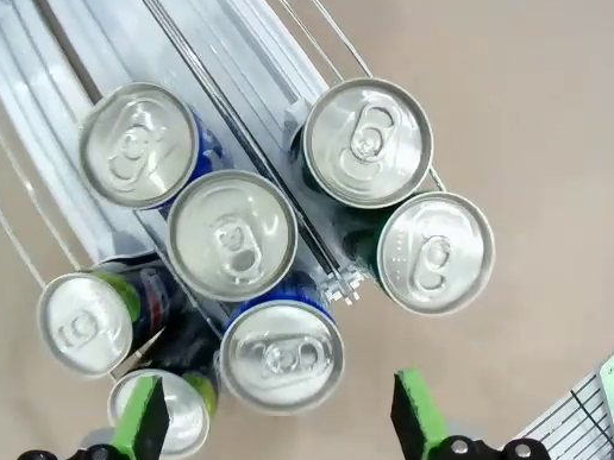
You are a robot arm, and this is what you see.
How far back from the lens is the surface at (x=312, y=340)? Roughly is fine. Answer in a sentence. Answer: I'd estimate 17 cm.
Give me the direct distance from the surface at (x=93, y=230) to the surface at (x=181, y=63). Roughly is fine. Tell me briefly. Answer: Best guess: 14 cm.
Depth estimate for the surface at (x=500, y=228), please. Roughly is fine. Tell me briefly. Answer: Roughly 32 cm.
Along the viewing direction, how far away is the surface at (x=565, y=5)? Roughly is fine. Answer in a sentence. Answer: The surface at (x=565, y=5) sits about 31 cm away.
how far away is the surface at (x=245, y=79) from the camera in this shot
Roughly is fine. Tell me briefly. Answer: Looks like 29 cm.
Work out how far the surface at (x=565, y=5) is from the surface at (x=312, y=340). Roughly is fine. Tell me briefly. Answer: Roughly 38 cm.
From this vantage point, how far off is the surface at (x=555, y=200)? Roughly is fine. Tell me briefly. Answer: Looks like 32 cm.
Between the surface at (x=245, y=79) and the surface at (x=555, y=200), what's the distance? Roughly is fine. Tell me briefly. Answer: About 27 cm.
